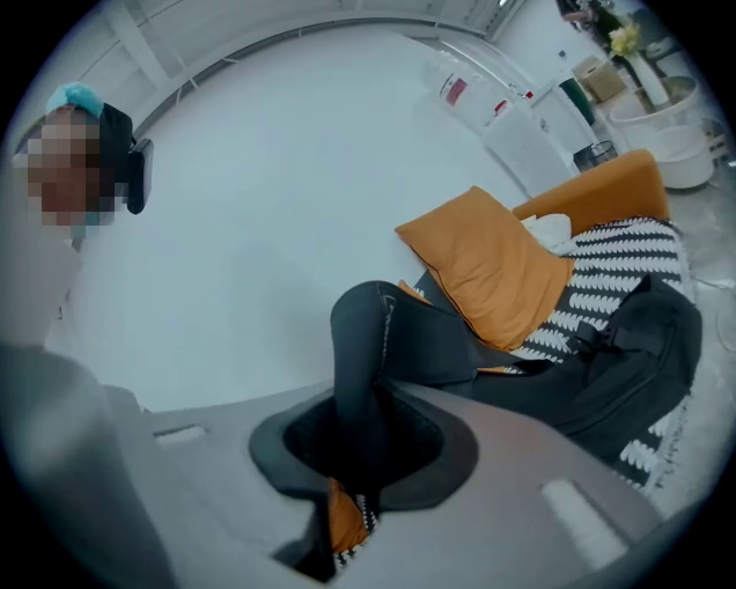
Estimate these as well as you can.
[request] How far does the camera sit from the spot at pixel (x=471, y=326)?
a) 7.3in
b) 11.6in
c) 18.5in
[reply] c
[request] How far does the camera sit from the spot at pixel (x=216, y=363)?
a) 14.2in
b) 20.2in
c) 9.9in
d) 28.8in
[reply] b
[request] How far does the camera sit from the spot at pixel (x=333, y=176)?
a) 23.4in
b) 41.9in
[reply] a
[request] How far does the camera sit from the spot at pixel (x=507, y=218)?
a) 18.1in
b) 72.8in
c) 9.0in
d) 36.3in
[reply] a
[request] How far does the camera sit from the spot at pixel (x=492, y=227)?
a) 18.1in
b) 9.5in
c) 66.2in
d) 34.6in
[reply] a
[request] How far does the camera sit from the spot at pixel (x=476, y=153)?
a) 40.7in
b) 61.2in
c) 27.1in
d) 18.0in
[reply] c
